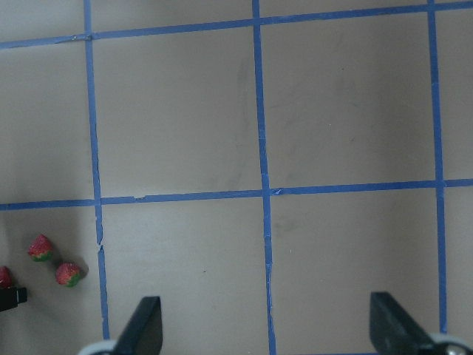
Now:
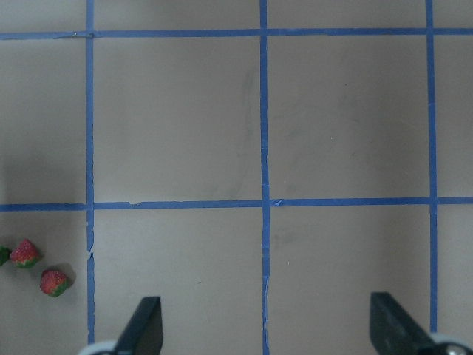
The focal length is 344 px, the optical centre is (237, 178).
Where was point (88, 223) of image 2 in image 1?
[97, 218]
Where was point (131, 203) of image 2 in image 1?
[135, 197]
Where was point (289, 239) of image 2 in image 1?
[290, 228]
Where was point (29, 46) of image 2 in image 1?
[34, 51]
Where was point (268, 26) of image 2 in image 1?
[261, 16]
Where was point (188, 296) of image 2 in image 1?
[193, 285]
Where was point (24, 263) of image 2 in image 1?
[39, 257]
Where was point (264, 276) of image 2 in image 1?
[267, 265]
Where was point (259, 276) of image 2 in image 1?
[261, 264]
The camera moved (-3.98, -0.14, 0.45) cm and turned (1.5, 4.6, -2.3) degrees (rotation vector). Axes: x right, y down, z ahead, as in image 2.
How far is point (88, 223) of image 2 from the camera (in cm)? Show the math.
Same point in image 1: (97, 218)
Lens distortion: small
Without the rotation = (97, 218) rotated by (-1.5, -4.6, 2.3) degrees = (61, 222)
Parallax in x = 61 - 88 = -27 px
Pixels from centre = 61 - 237 = -176 px
Depth = (focal length * move right - pixels from centre * move ahead) / parallax = (344 * (-3.98) - (-176) * 0.45) / (-27) = (-1369.12 - (-79.2)) / (-27) = -1289.92 / (-27) = 47.8 cm
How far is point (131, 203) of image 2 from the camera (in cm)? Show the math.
Same point in image 1: (135, 197)
Lens distortion: small
Without the rotation = (135, 197) rotated by (-1.5, -4.6, 2.3) degrees = (103, 202)
Parallax in x = 103 - 131 = -28 px
Pixels from centre = 103 - 237 = -134 px
Depth = (focal length * move right - pixels from centre * move ahead) / parallax = (344 * (-3.98) - (-134) * 0.45) / (-28) = (-1369.12 - (-60.3)) / (-28) = -1308.82 / (-28) = 46.7 cm
